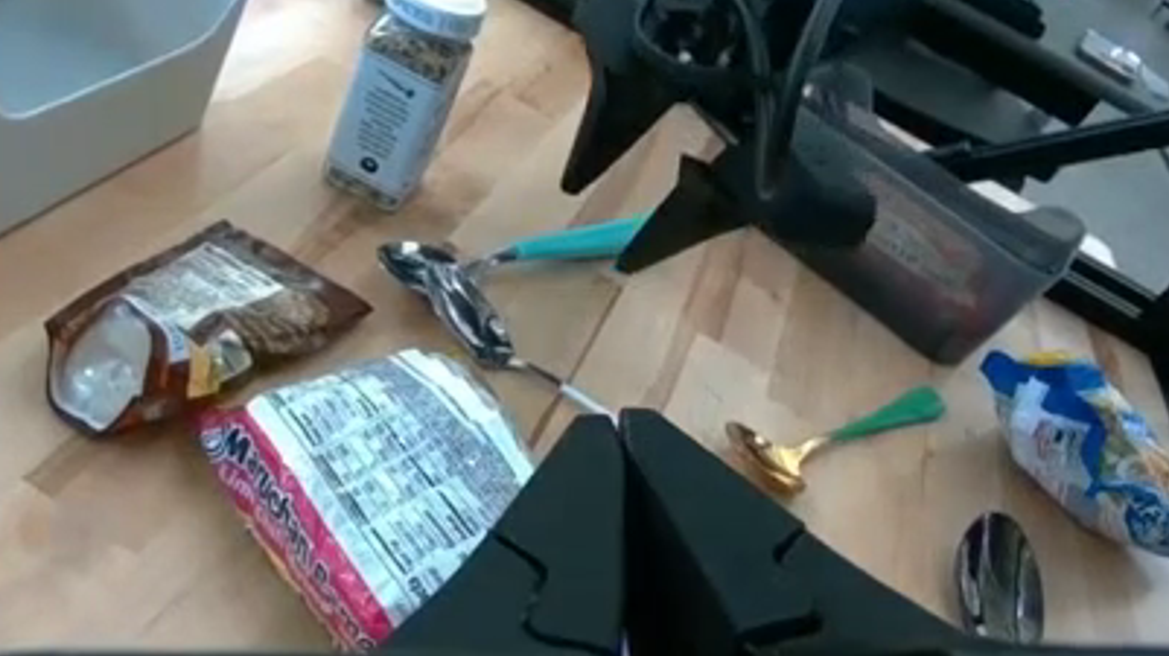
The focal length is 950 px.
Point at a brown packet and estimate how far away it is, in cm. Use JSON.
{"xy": [214, 307], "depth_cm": 35.1}
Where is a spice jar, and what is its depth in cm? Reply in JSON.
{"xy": [415, 45], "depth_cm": 40.9}
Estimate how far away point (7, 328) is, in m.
0.33
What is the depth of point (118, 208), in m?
0.39
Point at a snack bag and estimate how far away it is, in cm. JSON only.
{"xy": [1083, 441], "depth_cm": 44.0}
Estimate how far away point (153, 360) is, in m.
0.30
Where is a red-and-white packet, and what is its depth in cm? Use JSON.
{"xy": [371, 462], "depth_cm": 28.0}
